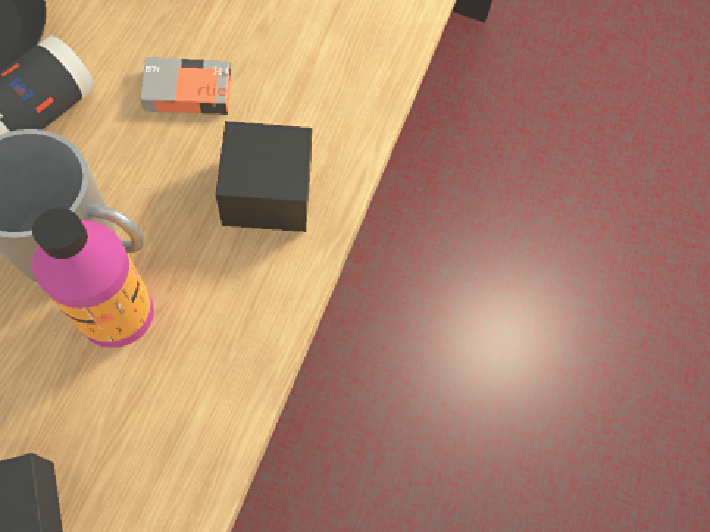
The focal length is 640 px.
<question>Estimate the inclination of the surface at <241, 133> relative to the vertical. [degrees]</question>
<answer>90°</answer>
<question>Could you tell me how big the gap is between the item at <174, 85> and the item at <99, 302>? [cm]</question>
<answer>17.6 cm</answer>
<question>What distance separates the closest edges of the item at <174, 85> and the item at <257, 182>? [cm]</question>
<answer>4.7 cm</answer>
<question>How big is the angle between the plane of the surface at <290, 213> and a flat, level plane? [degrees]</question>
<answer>90°</answer>
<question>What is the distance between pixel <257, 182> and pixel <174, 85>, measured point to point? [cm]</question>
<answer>15.6 cm</answer>
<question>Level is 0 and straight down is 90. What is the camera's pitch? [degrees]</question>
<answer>63°</answer>
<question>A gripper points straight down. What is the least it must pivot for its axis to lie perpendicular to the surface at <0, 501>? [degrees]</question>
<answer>0°</answer>
